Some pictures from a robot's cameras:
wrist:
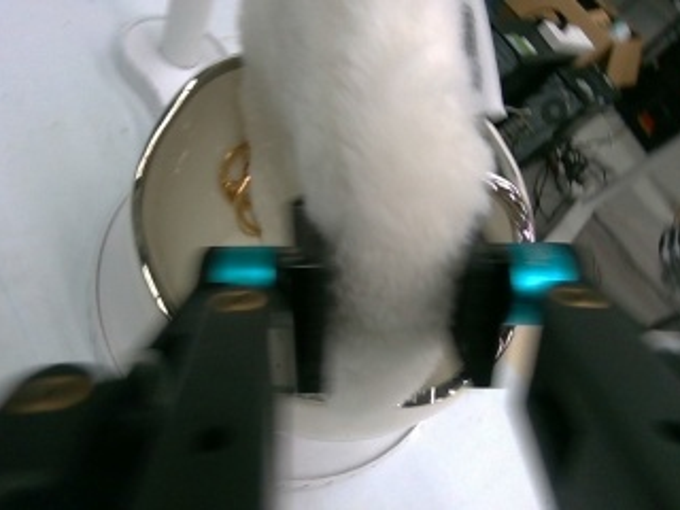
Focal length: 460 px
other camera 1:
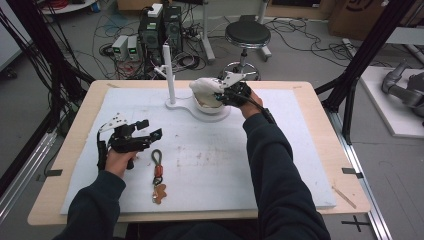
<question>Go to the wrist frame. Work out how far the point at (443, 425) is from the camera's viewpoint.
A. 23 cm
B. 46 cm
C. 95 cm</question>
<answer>A</answer>
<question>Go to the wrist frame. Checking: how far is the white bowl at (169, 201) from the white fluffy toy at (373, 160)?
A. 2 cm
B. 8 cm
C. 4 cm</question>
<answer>B</answer>
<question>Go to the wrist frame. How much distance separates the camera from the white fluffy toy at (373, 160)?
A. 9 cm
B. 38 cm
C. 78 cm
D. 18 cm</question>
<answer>A</answer>
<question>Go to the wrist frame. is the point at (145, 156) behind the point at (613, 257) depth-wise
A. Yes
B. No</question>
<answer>B</answer>
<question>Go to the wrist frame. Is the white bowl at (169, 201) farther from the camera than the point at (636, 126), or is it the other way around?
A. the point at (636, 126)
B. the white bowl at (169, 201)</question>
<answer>A</answer>
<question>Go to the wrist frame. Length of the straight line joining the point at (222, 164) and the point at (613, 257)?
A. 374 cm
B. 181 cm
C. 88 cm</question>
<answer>B</answer>
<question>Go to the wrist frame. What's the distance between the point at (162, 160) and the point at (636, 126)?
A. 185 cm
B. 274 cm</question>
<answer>B</answer>
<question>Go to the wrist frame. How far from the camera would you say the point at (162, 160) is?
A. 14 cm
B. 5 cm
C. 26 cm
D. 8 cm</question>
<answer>A</answer>
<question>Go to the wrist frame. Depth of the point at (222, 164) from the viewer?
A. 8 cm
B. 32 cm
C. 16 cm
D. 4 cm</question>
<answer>C</answer>
